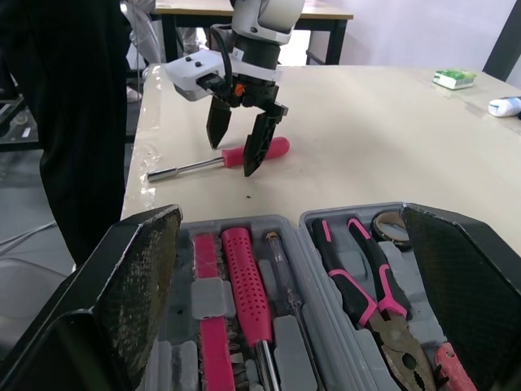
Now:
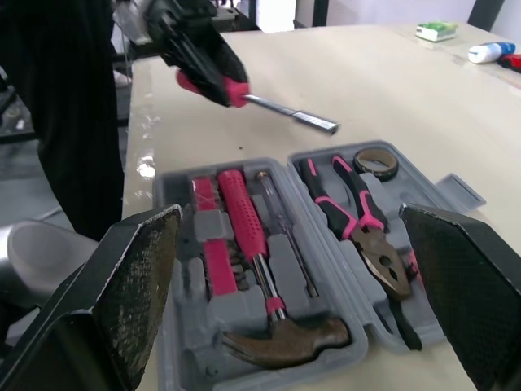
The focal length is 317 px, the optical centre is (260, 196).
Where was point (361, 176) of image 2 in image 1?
[380, 245]
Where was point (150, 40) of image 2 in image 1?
moved
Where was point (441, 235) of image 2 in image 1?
on the gripper
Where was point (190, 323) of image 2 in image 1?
out of view
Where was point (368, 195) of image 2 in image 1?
[388, 270]
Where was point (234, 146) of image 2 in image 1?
[241, 195]
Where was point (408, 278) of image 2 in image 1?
[436, 386]
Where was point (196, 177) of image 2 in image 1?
[198, 233]
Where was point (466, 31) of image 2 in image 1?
[483, 80]
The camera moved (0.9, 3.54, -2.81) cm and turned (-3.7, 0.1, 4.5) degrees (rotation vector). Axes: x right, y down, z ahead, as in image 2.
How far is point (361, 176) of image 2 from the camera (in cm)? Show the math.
In image 1: (380, 245)
Lens distortion: small
Without the rotation = (380, 245) rotated by (3.7, -0.1, -4.5) degrees = (381, 215)
Parallax in y = 215 - 176 = 39 px
Pixels from centre = 215 - 196 = 19 px
Depth = (focal length * move down - pixels from centre * move ahead) / parallax = (317 * 3.54 - 19 * (-2.81)) / 39 = (1122.18 - (-53.39)) / 39 = 1175.57 / 39 = 30.1 cm
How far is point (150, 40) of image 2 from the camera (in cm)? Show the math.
In image 1: it moved, so can't triangulate
Estimated depth: about 26.1 cm
